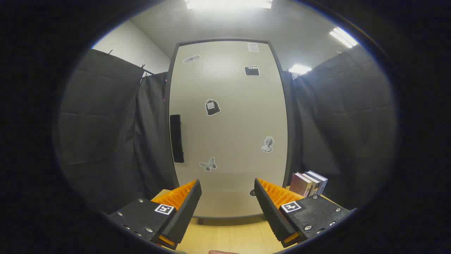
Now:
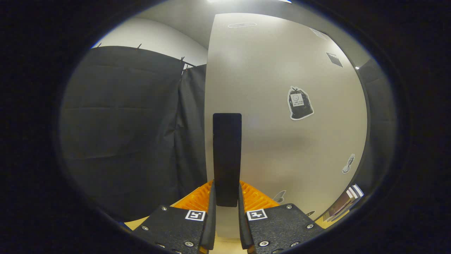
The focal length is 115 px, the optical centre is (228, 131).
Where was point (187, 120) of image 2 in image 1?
[144, 126]
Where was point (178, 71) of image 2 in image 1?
[137, 79]
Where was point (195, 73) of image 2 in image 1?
[152, 82]
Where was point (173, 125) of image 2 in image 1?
[132, 131]
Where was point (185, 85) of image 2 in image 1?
[143, 93]
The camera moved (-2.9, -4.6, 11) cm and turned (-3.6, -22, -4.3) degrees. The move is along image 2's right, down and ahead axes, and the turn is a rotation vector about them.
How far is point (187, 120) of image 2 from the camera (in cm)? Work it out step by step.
In image 1: (144, 126)
Lens distortion: too large to triangulate
Estimated depth ≈ 96.9 cm
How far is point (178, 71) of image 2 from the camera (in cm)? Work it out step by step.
In image 1: (137, 79)
Lens distortion: too large to triangulate
Estimated depth ≈ 106.2 cm
